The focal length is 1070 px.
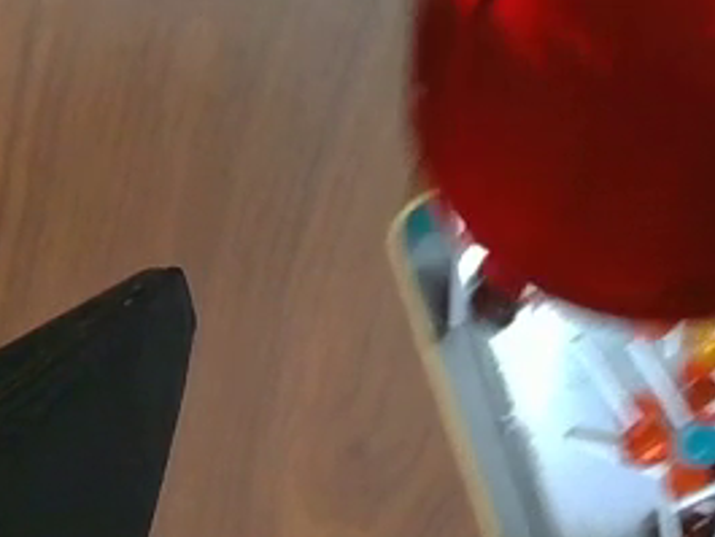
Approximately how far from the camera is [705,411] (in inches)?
11.44

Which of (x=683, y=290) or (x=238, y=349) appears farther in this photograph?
(x=238, y=349)

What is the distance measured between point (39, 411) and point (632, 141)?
75 millimetres

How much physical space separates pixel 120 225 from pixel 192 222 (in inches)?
0.84

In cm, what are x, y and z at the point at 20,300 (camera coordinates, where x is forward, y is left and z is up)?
(32.8, 9.8, -0.9)

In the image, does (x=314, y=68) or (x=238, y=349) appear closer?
(x=314, y=68)

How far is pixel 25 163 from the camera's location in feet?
0.998

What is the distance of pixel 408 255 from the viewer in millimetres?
287

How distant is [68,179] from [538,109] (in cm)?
20.0

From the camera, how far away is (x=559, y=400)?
0.304 m

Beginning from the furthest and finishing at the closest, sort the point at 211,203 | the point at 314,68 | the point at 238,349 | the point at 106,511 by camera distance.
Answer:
the point at 238,349, the point at 211,203, the point at 314,68, the point at 106,511

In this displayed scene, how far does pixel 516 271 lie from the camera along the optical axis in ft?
0.466

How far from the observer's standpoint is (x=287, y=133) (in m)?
0.284

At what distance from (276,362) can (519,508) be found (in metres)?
0.084

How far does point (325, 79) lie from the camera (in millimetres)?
275

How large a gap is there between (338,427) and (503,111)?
208 millimetres

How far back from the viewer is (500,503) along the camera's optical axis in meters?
0.309

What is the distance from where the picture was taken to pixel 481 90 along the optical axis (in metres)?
0.132

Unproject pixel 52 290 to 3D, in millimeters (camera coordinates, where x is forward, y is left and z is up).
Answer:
(324, 88, -5)

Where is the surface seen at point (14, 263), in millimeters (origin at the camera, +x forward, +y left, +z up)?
(321, 98, 2)

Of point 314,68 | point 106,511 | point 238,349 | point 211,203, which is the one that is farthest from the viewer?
point 238,349

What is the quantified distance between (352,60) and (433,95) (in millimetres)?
140

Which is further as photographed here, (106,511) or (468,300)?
(468,300)
